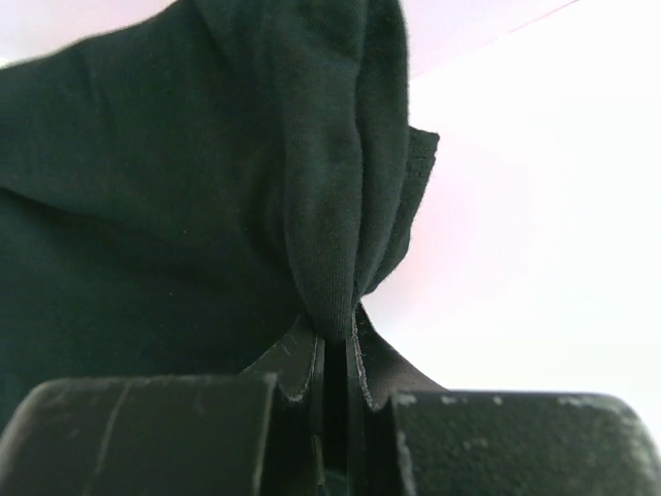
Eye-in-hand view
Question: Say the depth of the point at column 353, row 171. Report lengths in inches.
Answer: roughly 4.5 in

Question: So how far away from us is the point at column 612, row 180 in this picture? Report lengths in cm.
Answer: roughly 34.4 cm

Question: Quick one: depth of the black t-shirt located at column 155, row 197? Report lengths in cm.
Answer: roughly 17.4 cm

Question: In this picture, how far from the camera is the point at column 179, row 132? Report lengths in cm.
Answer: roughly 16.5 cm

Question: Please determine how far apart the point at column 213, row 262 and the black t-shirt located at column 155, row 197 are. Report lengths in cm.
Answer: roughly 3.7 cm

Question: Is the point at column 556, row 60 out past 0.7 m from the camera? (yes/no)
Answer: no

